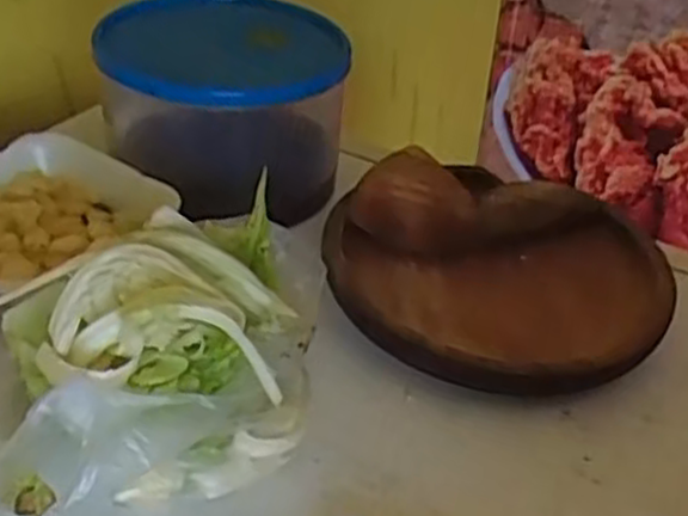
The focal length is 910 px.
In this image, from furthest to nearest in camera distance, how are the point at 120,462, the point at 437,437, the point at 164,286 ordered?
the point at 437,437 > the point at 164,286 > the point at 120,462

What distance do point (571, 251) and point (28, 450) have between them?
311 millimetres

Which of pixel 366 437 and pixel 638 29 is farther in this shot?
pixel 638 29

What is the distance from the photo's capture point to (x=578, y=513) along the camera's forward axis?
397mm

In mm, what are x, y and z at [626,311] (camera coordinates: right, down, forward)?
(150, 28, 475)

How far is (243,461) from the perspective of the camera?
15.27 inches

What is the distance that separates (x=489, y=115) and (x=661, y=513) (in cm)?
128.8

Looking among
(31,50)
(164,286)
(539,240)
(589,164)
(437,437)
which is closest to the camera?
(164,286)

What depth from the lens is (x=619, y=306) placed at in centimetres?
48.1

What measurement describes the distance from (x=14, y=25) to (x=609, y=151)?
3.751 ft

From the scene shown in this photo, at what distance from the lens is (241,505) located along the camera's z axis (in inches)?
15.01

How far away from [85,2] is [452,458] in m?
0.473

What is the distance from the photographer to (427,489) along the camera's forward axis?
0.398 metres

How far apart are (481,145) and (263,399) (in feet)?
4.414

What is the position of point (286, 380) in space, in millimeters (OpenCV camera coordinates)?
(-25, 54, 398)

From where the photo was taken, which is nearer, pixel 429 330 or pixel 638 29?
pixel 429 330

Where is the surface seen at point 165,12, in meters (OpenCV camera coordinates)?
(-0.106, -0.146, 0.548)

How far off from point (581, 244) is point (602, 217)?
23mm

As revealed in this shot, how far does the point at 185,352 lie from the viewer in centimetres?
37.9

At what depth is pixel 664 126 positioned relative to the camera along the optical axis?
150.1cm

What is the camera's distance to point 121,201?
541 millimetres

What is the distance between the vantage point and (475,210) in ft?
1.649
